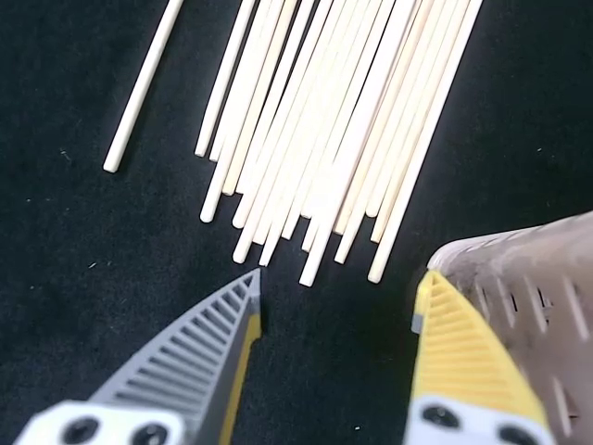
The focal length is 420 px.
[INFO] camera-to-wooden chopsticks seen at x=324, y=121 distance: 19.7 centimetres
[INFO] depth of point x=339, y=278: 18.7 centimetres
[INFO] depth to point x=43, y=73: 20.2 centimetres
